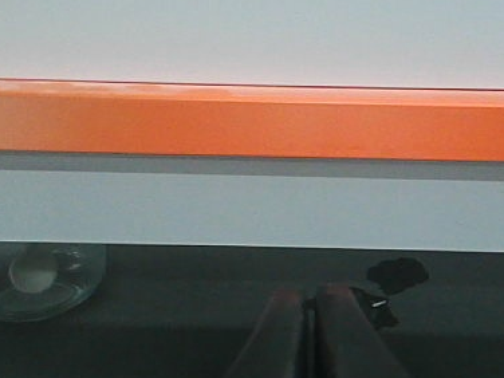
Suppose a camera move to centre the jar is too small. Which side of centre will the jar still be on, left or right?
left
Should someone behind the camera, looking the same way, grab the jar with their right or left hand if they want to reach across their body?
right
